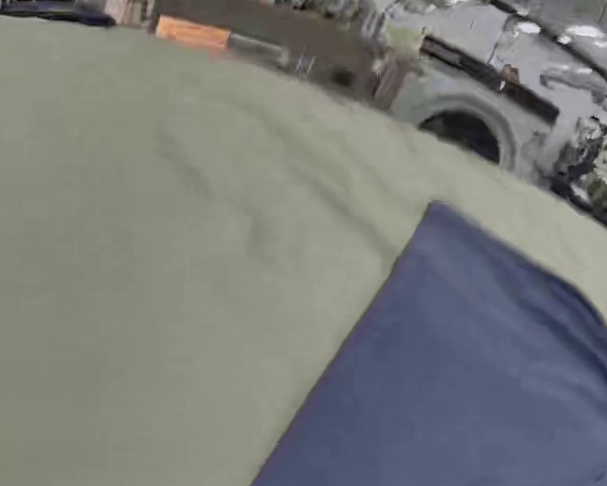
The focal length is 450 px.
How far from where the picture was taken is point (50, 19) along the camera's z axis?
80.9 cm

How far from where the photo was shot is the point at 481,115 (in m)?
1.57

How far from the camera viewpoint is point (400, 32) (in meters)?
6.99

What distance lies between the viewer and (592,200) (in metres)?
5.99

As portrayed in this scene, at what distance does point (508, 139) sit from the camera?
1.59m

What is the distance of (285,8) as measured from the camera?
4.235 feet
